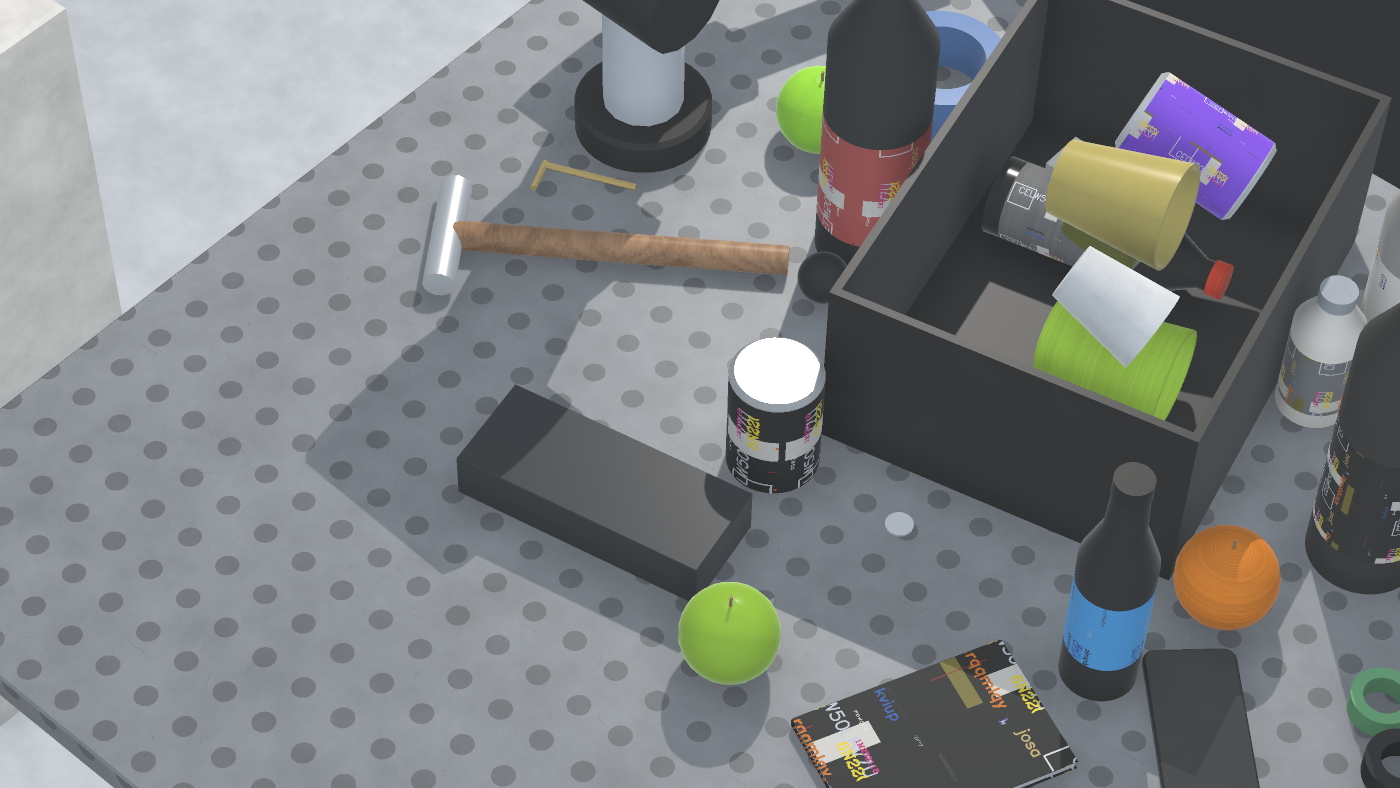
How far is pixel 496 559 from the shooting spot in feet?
8.222

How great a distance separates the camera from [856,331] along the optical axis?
97.47 inches

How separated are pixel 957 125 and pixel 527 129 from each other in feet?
1.345

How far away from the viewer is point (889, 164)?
2.587 m

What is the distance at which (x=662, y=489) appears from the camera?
249.6cm

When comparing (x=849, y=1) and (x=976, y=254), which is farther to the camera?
(x=849, y=1)

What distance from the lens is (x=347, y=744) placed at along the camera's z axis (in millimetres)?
2397

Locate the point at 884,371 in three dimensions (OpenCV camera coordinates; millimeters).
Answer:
(141, -17, 2494)

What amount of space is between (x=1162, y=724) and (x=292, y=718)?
642 millimetres

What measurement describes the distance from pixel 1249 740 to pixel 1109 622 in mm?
149

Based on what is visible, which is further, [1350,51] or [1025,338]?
[1350,51]

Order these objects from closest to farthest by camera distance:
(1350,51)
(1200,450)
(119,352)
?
(1200,450) < (119,352) < (1350,51)

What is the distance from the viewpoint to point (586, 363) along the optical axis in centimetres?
263.2

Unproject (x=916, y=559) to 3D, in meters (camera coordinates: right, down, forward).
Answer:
(0.166, 0.127, 2.513)

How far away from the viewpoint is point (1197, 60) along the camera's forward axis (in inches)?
104.86

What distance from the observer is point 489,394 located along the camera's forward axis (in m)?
2.609

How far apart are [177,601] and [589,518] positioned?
1.044ft
